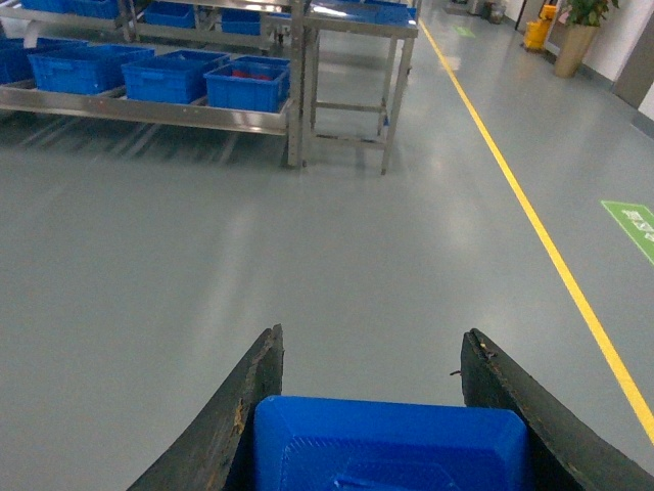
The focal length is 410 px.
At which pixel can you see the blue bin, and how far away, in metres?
(171,77), 1.992 metres

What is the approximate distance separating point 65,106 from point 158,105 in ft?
1.523

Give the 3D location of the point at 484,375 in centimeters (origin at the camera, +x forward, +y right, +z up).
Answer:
(8.0, 2.9, -2.3)

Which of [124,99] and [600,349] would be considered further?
[124,99]

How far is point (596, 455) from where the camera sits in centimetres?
6.3

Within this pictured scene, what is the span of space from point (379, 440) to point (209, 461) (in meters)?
0.025

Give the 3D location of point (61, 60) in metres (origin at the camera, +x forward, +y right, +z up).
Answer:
(1.969, -1.318, 0.937)

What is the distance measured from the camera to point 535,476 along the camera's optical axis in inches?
2.48

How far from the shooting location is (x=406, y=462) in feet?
0.200

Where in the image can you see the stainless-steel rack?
(153, 107)

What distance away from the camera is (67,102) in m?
2.011

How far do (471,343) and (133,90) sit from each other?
233.8 centimetres

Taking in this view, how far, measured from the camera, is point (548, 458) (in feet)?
0.203

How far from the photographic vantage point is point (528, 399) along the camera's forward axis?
0.072m

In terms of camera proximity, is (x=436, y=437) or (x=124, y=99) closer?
(x=436, y=437)

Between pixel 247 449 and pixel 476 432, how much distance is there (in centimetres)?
3.6

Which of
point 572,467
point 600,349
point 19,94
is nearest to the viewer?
point 572,467

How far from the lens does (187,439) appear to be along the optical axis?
0.068 metres

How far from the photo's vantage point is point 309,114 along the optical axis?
2224mm
